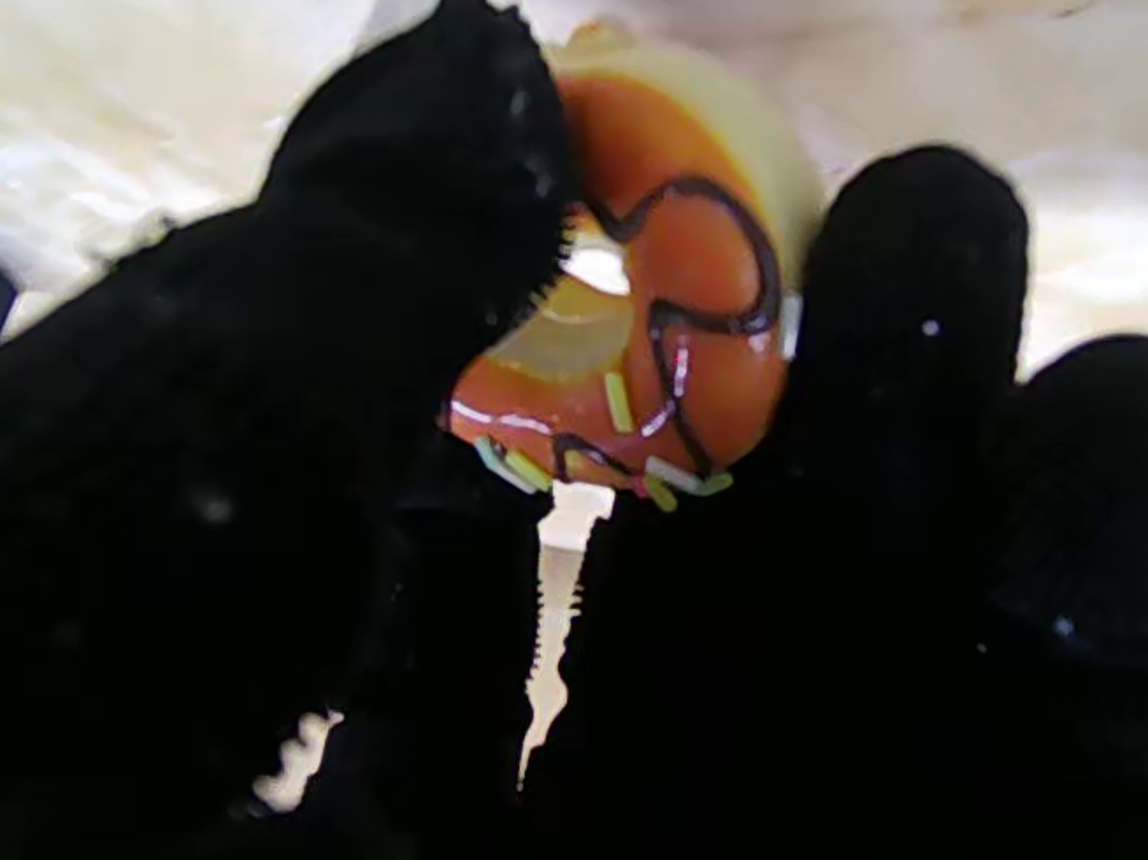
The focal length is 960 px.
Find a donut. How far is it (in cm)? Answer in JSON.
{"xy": [622, 395], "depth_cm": 11.6}
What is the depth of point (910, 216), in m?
0.099
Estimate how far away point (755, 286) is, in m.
0.104
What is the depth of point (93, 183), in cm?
19.4
